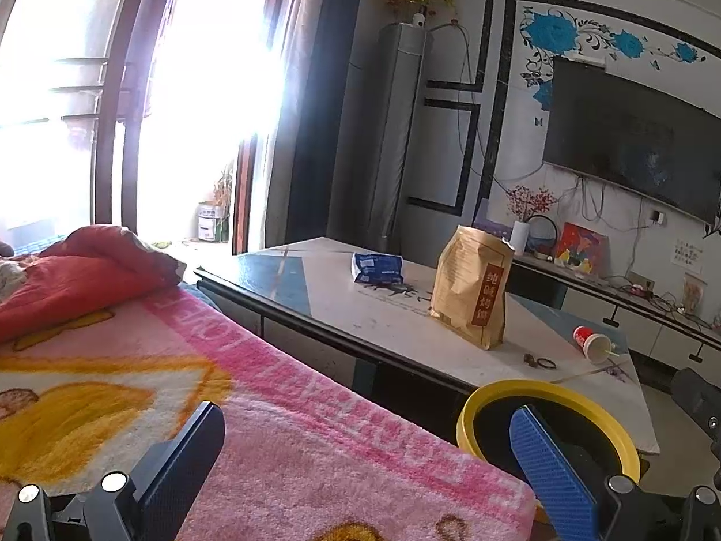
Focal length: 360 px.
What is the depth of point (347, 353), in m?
0.789
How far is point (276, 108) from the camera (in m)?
1.579
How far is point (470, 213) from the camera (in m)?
2.322
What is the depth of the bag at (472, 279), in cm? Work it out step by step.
Physical size: about 25.5 cm
Edges: (463, 338), (481, 230)
Size in the image = sqrt((481 - 463)^2 + (338 - 230)^2) = 109 px
Depth = focal length * physical size / size in the image = 360 * 25.5 / 109 = 84.2 cm
